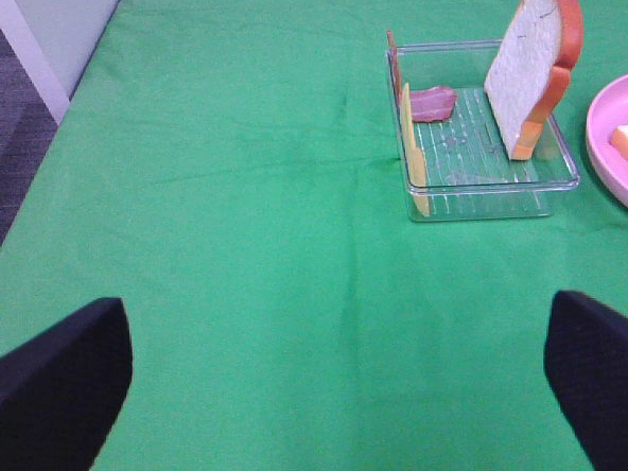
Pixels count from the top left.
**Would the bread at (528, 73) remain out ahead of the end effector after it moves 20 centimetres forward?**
Yes.

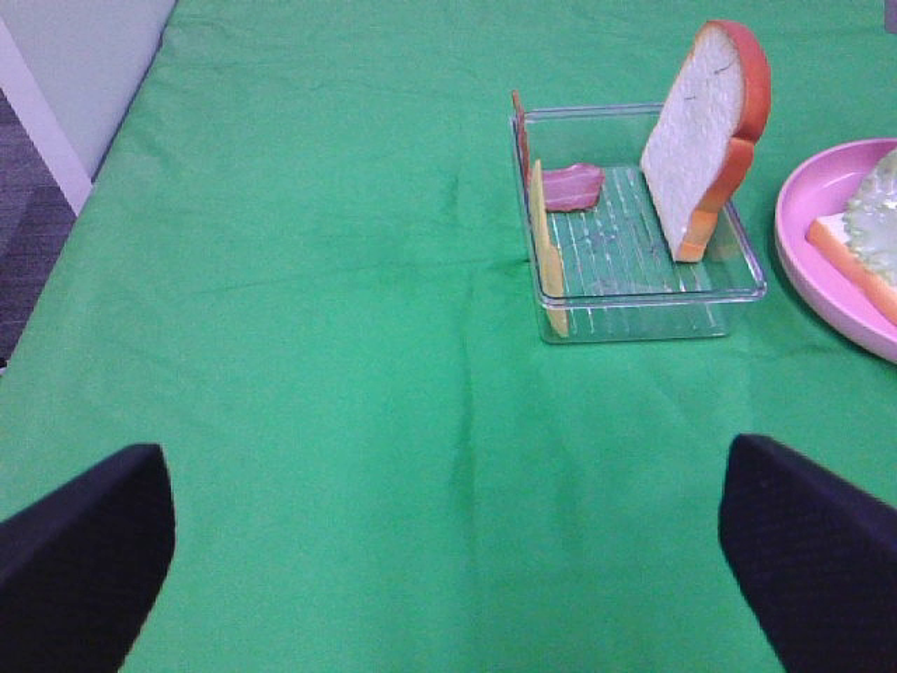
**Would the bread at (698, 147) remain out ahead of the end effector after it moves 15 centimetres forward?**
Yes.

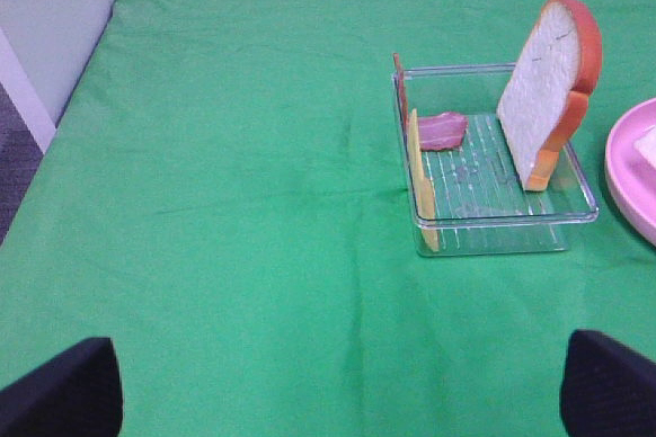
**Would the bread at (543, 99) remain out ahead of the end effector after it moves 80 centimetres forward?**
No.

